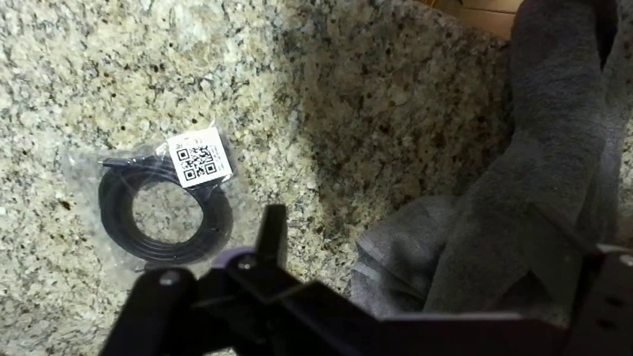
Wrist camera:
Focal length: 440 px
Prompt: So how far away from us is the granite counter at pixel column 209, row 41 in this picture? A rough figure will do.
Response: About 407 mm

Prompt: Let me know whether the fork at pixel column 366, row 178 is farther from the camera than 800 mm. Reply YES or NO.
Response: I don't see any fork in this image.

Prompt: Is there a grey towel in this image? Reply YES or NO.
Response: YES

